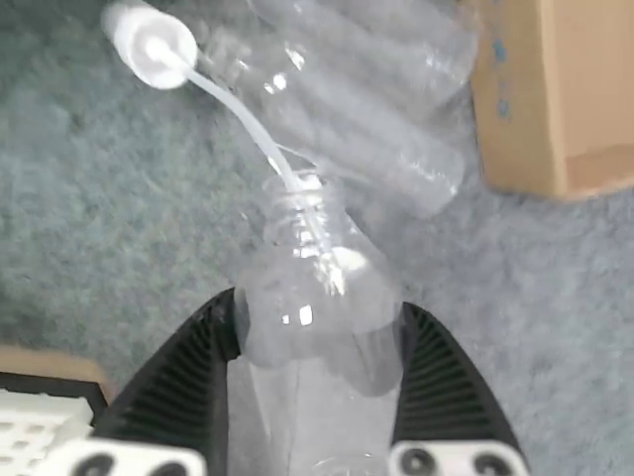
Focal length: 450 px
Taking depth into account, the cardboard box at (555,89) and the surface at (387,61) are 7.6 centimeters apart.
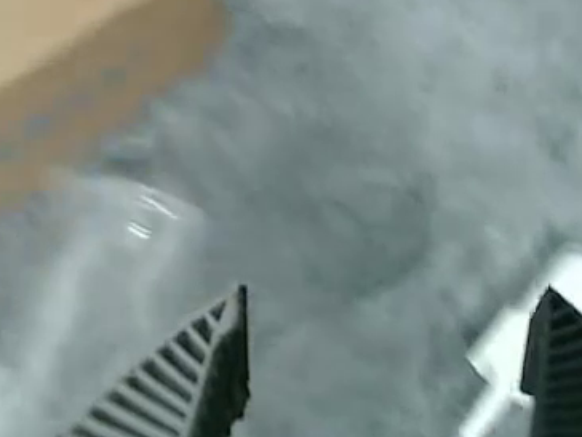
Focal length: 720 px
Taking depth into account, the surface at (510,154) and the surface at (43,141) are 14.2 centimeters apart.
